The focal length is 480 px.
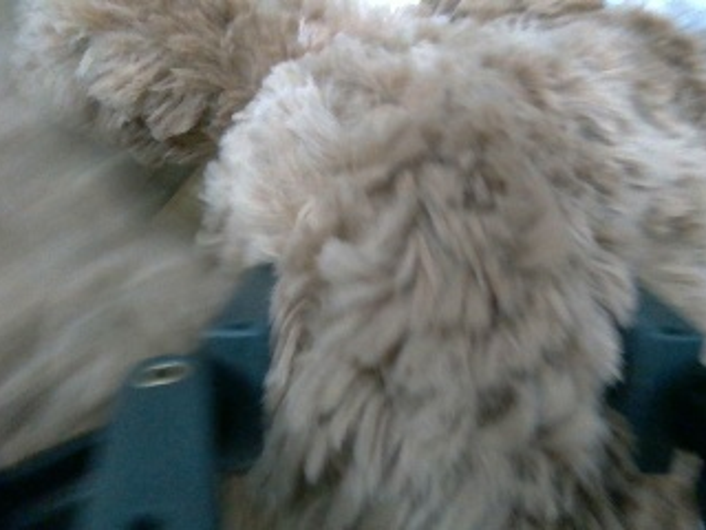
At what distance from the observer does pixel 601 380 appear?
2.95 inches

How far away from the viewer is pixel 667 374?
0.07m

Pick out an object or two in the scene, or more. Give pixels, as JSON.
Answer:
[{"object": "teddy bear", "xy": [435, 308]}]

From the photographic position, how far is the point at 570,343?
76 mm

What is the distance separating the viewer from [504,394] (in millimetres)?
76

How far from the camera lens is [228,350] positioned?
75mm
